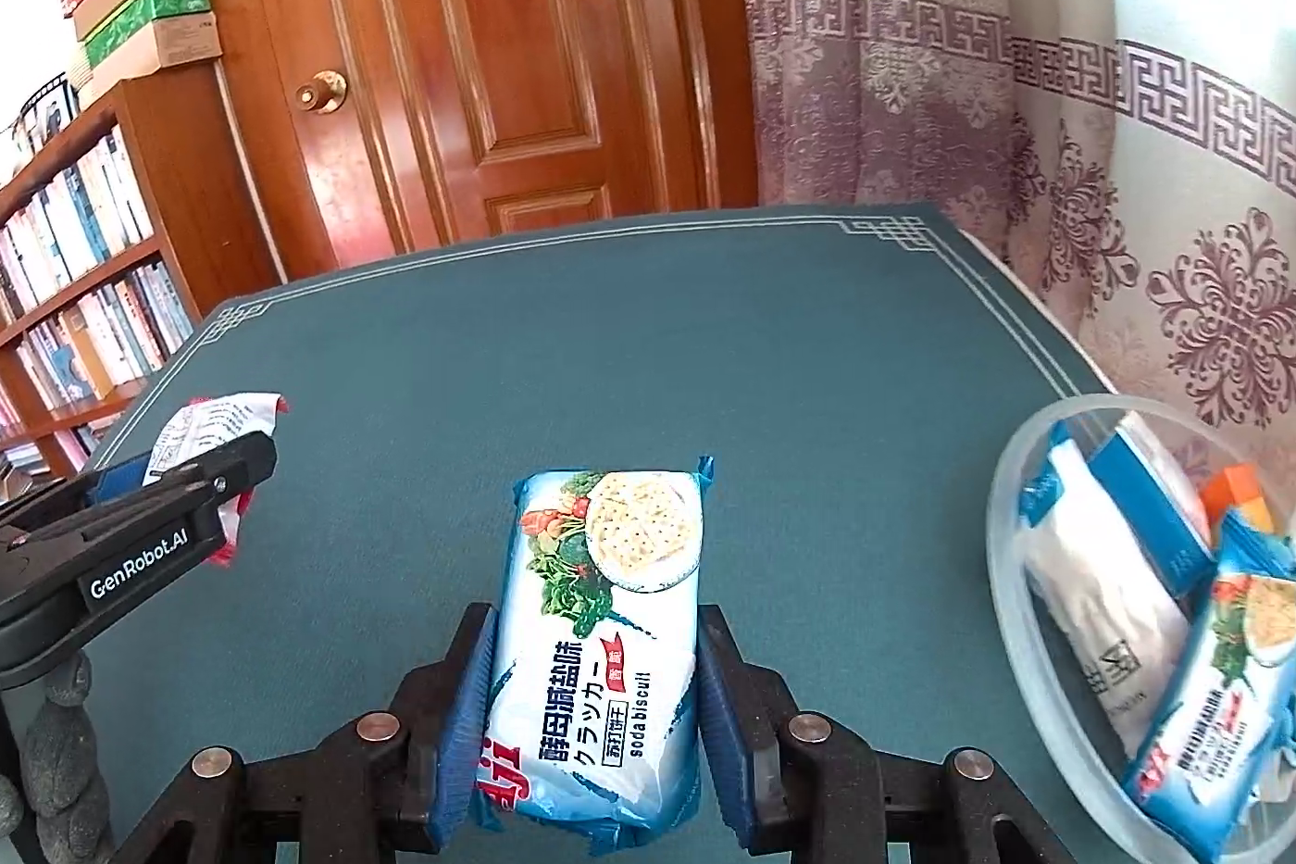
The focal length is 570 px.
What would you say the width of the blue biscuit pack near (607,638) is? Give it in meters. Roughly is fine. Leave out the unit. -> 0.04
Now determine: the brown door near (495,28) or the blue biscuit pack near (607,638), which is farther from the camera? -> brown door
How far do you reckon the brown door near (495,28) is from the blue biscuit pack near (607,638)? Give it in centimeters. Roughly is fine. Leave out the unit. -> 86
